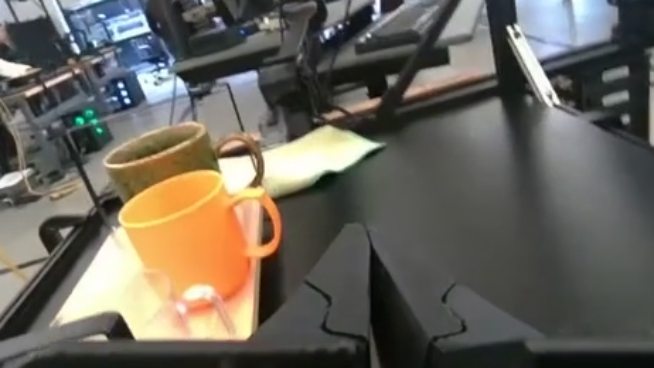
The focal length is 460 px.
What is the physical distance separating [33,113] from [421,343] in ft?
15.073

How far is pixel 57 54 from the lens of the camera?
12.941ft

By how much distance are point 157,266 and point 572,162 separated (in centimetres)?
41.8

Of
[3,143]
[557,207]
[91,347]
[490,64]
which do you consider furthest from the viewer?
[3,143]

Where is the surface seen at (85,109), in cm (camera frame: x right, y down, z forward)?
(-211.2, -65.2, 396.1)

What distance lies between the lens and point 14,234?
2.923 m

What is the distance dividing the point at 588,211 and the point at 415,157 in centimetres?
23.0

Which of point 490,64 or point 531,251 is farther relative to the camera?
point 490,64

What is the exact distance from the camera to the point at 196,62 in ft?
3.599

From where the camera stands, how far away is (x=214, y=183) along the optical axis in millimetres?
376

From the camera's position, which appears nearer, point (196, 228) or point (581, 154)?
point (196, 228)

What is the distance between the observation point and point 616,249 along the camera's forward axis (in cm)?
35.9

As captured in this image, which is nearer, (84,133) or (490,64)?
(490,64)

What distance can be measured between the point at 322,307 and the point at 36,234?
3.304m

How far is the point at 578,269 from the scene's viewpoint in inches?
13.88

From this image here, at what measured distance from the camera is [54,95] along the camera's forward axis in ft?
13.122

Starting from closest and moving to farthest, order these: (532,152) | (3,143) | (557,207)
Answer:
1. (557,207)
2. (532,152)
3. (3,143)

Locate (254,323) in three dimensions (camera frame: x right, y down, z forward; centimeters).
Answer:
(-5.5, 10.4, 34.6)

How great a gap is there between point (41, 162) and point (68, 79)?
812 mm

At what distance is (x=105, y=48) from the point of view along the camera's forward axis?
4318 millimetres

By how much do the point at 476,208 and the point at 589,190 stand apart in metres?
0.105

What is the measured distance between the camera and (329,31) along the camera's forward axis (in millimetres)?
1061

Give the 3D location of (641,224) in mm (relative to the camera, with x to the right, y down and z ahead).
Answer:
(258, 33, 375)
